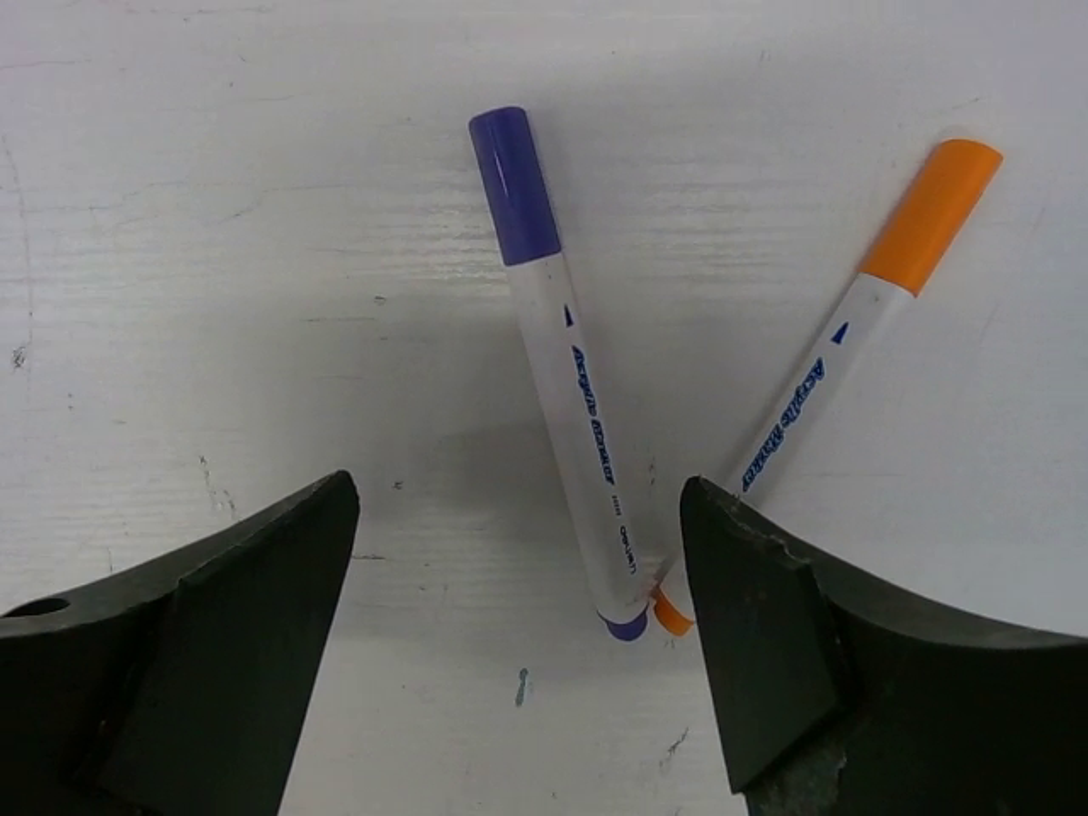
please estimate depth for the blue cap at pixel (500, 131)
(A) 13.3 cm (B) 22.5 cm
(A)

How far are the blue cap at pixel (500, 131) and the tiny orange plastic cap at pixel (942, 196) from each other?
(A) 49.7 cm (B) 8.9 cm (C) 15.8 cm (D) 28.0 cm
(B)

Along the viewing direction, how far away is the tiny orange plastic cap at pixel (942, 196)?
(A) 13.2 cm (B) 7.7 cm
(A)

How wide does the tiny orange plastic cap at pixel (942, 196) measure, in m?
0.012 m.

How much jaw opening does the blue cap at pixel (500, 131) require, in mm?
12 mm.

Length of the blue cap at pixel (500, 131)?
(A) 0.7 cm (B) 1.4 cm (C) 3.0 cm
(C)

